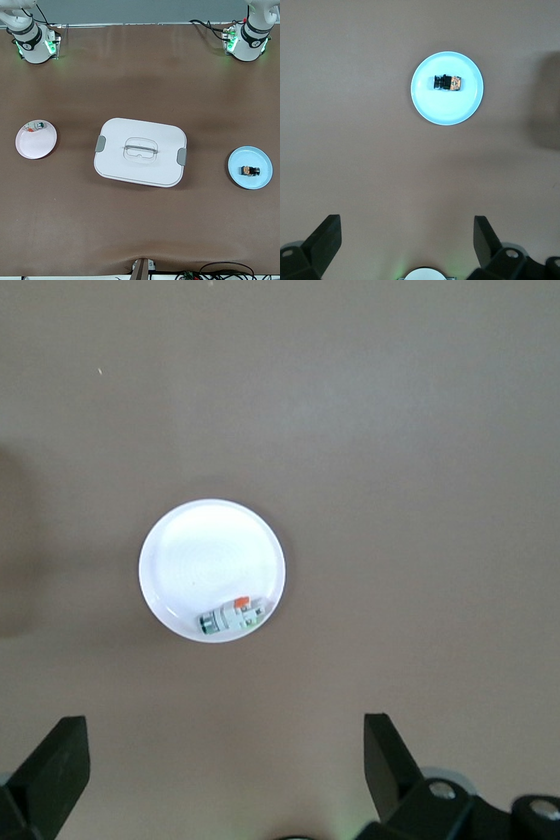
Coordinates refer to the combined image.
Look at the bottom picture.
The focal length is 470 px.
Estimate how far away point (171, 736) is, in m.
0.647
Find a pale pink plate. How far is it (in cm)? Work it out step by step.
Location: (207, 551)
Edges: (160, 519), (264, 622)
Size in the image = √((264 − 160)² + (622 − 519)²) = 146 px
Real size ≈ 18.4 cm
Depth = focal length × real size ÷ size in the image = 470 × 18.4 ÷ 146 = 59.2 cm
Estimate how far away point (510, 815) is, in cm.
10.0
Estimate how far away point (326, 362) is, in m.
0.563
